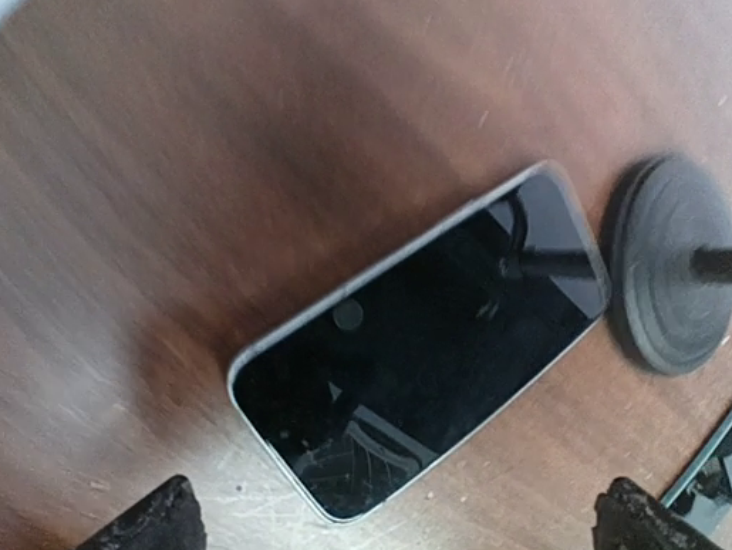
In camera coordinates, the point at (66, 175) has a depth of 127 mm.
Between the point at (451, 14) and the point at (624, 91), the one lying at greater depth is the point at (624, 91).
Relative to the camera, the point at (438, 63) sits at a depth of 166 mm.
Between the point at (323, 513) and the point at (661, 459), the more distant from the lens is the point at (661, 459).
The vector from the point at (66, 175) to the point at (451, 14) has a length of 151 mm.
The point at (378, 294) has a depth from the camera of 155 mm.
